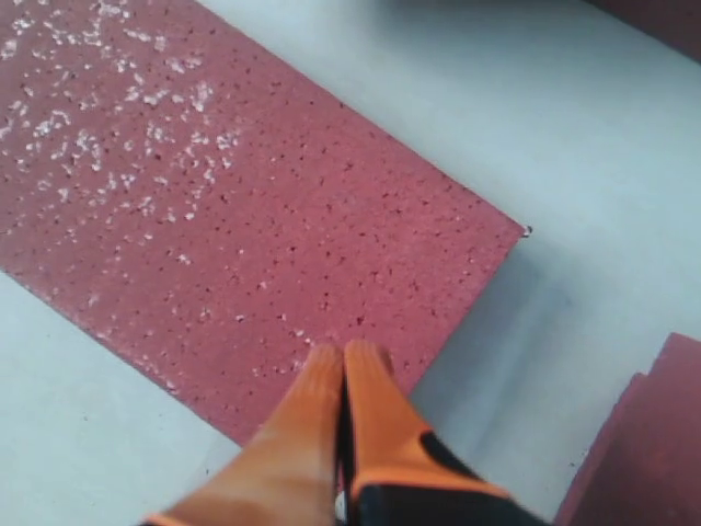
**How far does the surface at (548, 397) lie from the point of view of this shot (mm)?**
Seen from the camera, the surface at (548, 397) lies at a depth of 224 mm.

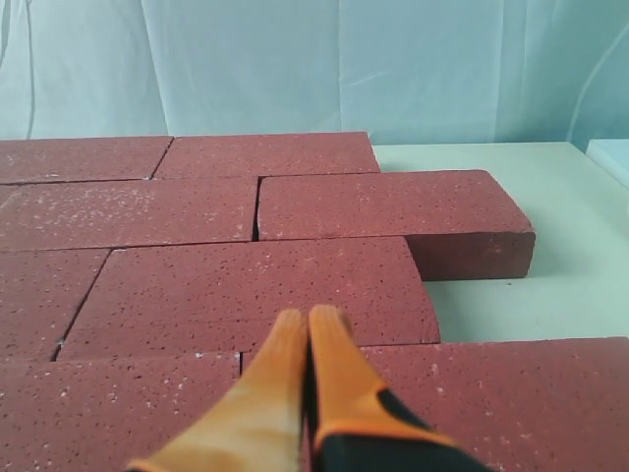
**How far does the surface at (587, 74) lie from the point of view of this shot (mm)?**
Seen from the camera, the surface at (587, 74) lies at a depth of 641 mm.

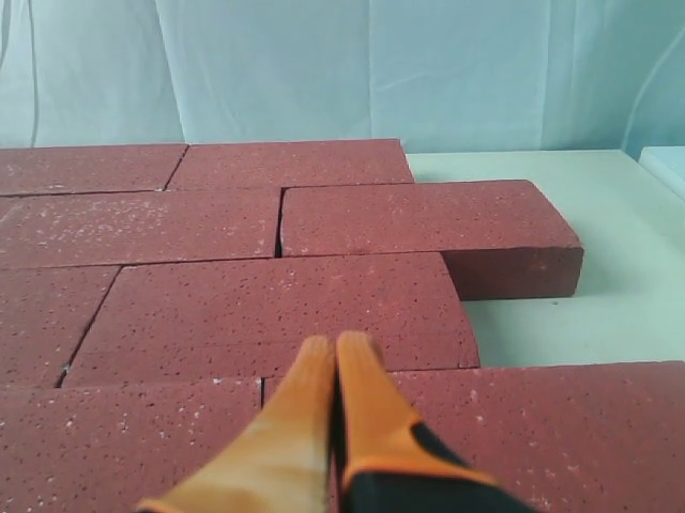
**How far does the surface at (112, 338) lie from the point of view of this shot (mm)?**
Seen from the camera, the surface at (112, 338) lies at a depth of 326 mm.

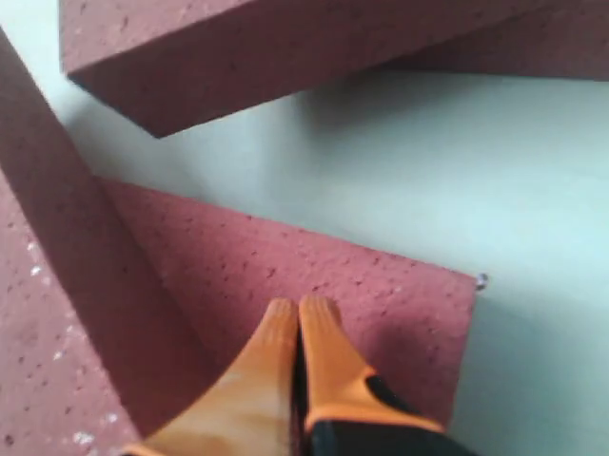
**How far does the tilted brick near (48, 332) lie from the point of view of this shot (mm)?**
Seen from the camera, the tilted brick near (48, 332) lies at a depth of 114 mm.

